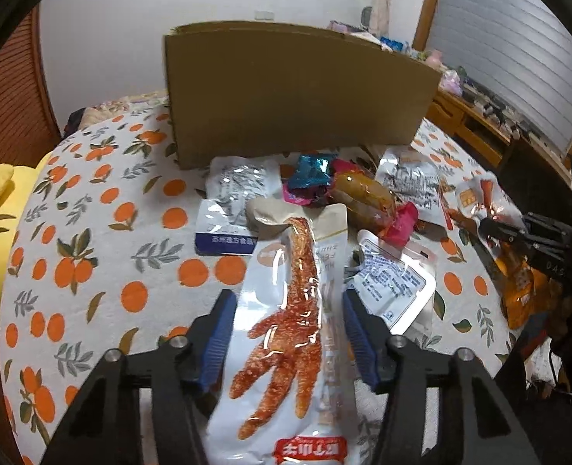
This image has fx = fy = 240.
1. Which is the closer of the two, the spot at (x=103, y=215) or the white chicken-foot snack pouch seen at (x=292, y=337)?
white chicken-foot snack pouch seen at (x=292, y=337)
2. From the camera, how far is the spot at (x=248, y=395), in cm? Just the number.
8.4
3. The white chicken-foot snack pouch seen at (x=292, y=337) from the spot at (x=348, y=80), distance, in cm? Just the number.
21.1
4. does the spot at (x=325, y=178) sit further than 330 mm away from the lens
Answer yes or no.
No.
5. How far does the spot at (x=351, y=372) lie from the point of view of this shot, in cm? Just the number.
9.6
